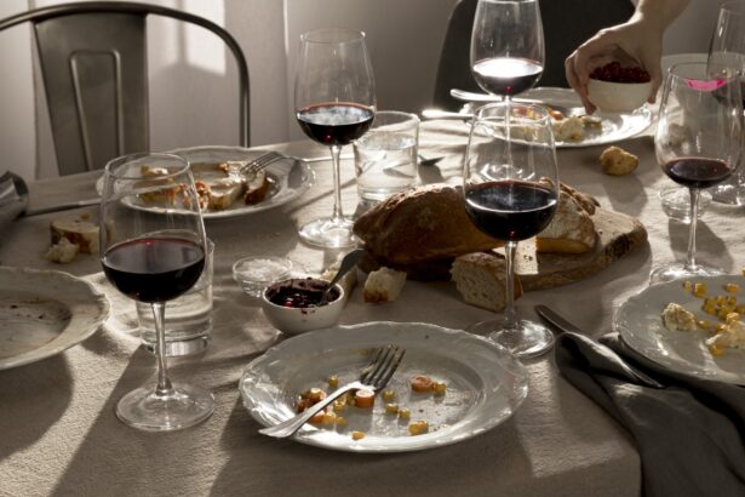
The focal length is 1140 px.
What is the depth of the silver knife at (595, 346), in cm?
122.2
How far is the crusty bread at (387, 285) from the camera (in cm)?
143.0
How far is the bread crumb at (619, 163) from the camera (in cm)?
189.3
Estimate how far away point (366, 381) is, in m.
1.187
